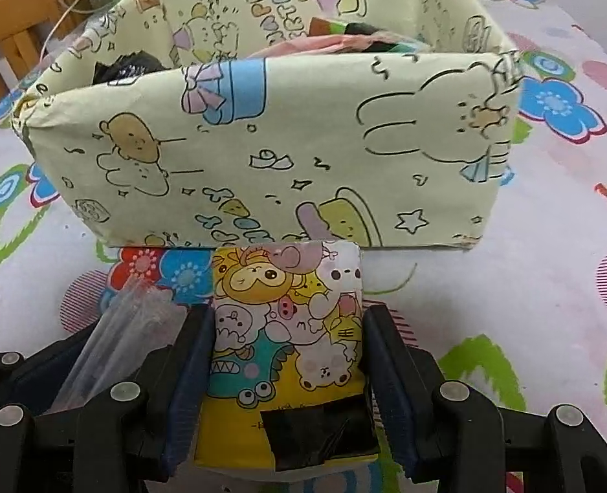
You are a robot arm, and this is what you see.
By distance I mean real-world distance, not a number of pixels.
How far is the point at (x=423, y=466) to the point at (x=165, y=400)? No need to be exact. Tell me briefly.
About 5 centimeters, straight-line.
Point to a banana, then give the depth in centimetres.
There isn't a banana in this view.
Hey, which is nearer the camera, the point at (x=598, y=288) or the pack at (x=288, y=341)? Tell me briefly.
I'd say the pack at (x=288, y=341).
